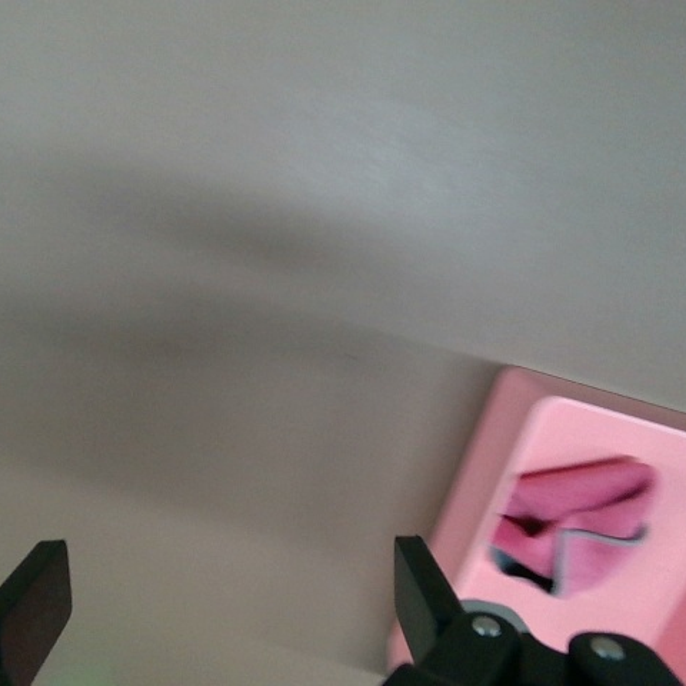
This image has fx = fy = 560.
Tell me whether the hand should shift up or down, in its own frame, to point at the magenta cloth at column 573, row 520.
Down.
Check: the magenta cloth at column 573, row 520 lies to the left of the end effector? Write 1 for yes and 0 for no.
0
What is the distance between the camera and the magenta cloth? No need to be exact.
About 19 in.
